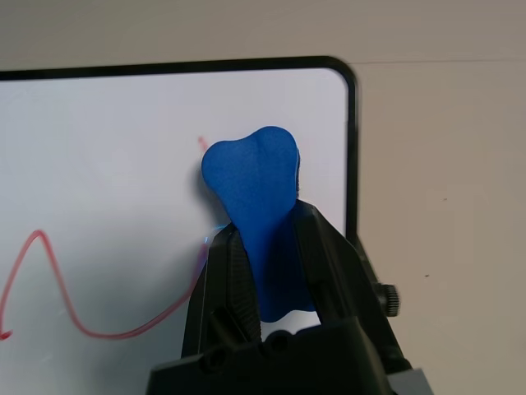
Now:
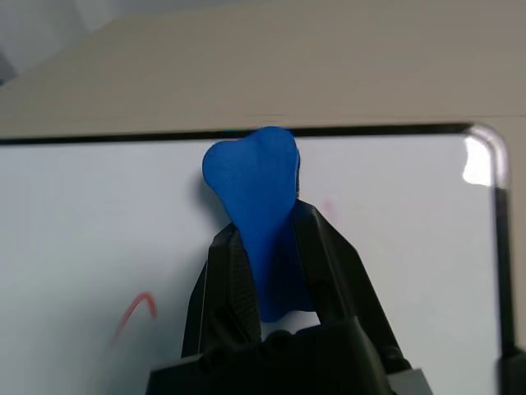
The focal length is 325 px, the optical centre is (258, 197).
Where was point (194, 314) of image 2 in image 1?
on the gripper
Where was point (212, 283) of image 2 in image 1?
on the gripper
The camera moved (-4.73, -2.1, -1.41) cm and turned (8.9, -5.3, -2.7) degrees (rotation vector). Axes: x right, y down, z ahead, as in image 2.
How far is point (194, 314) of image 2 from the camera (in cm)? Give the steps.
Same point in image 1: it moves with the camera, so can't triangulate
Depth by eye ~ 9.1 cm
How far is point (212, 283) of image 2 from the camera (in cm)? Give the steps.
Same point in image 1: it moves with the camera, so can't triangulate
Depth by eye ~ 9.6 cm
